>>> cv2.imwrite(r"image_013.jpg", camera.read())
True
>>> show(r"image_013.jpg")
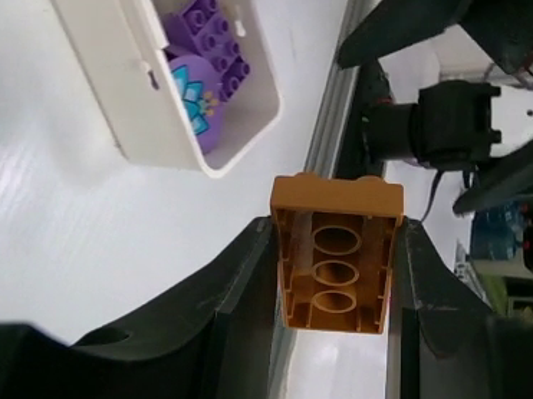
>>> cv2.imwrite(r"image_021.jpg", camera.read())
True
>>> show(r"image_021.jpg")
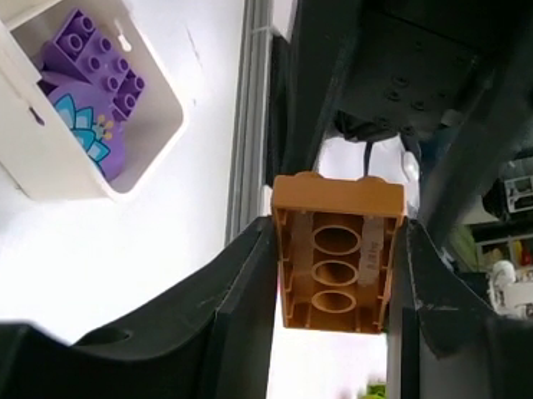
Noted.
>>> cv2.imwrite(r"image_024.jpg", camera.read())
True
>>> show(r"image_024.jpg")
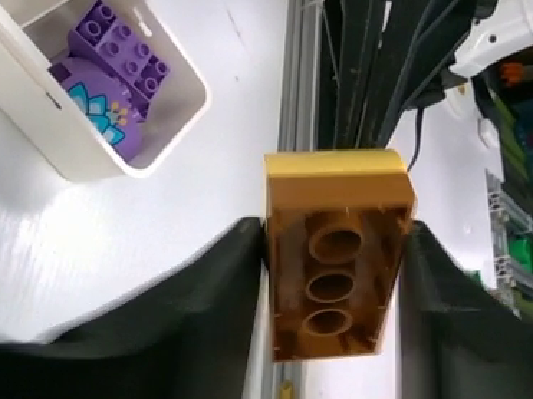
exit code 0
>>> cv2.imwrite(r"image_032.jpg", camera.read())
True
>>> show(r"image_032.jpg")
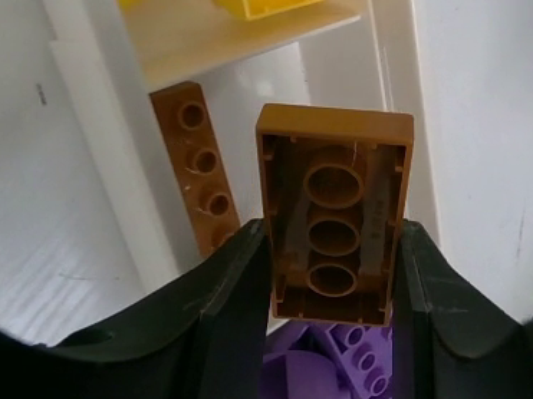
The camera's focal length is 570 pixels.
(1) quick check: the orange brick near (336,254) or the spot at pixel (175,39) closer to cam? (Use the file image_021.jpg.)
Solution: the orange brick near (336,254)
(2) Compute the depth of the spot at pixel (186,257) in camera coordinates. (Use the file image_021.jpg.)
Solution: 44.8cm
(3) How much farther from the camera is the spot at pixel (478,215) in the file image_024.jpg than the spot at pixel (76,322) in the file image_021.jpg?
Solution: 55.8cm
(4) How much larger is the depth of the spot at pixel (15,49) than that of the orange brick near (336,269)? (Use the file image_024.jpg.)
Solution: 16.1cm
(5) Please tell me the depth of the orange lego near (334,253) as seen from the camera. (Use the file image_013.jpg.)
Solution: 14.5cm
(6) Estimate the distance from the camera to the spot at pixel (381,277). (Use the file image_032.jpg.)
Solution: 10.0cm
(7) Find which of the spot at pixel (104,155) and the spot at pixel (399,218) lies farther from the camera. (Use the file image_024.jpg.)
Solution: the spot at pixel (104,155)
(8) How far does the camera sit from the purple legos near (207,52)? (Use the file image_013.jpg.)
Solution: 33.6cm
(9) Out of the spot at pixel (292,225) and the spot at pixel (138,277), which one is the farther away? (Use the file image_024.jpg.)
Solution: the spot at pixel (138,277)
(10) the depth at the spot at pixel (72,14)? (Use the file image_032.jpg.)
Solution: 12.1cm
